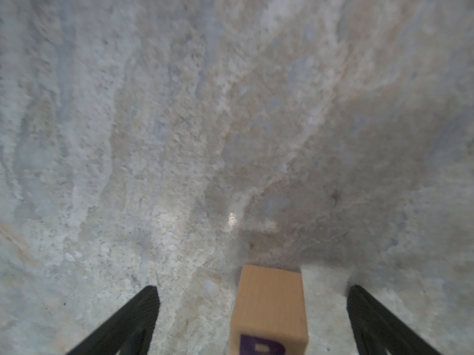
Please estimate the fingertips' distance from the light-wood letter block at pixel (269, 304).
About 0.015 meters.
